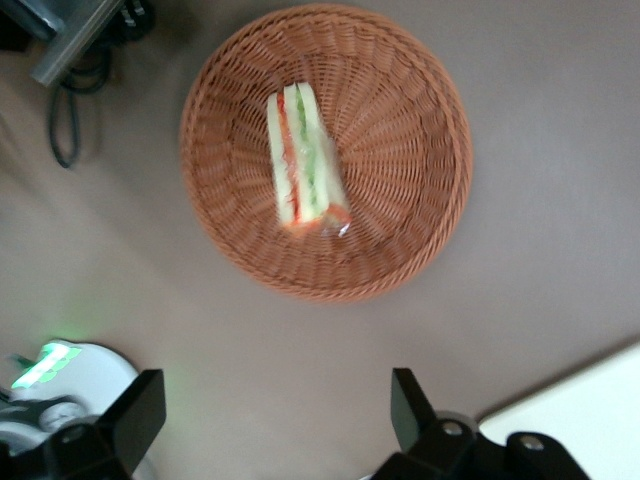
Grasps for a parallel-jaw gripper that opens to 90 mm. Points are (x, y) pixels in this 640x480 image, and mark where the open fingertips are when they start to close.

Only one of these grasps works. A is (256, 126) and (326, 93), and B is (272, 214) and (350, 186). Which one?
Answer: B

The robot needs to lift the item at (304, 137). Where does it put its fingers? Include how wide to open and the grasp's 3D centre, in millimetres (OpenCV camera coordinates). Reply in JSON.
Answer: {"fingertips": [[267, 213], [351, 175]], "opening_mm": 86, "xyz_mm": [-14, -45, 346]}

